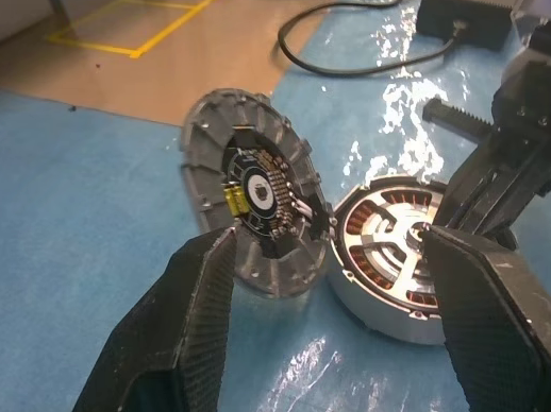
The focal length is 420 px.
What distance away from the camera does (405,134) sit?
13.12 inches

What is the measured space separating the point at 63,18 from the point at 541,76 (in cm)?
53.5

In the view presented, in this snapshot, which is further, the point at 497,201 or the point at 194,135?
the point at 497,201

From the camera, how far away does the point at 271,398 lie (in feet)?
0.587

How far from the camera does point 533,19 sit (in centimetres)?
15.0

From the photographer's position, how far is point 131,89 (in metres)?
0.383

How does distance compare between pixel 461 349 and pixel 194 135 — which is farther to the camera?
pixel 194 135

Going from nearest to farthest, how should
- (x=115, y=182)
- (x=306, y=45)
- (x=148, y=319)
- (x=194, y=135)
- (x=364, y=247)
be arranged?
(x=148, y=319) → (x=194, y=135) → (x=364, y=247) → (x=115, y=182) → (x=306, y=45)

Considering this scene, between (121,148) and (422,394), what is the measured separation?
259mm

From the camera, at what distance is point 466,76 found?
407 mm

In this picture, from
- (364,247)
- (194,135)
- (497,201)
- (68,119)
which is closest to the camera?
(194,135)

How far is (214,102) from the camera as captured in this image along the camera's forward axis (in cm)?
17.2

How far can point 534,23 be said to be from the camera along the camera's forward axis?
0.497 feet

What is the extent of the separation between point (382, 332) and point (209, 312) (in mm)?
143

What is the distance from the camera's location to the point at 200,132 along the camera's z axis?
163 millimetres

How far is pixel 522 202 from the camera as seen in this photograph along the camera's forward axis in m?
0.175

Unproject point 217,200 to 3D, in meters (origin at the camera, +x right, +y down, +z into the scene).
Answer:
(-0.022, -0.002, 0.161)

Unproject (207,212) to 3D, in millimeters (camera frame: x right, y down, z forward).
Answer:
(-25, 3, 154)

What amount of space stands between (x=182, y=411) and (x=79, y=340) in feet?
0.527

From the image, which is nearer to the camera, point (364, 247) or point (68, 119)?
point (364, 247)

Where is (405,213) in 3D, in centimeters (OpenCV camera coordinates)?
(7.0, 0.4, 22.3)

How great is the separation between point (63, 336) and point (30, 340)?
1.5 cm
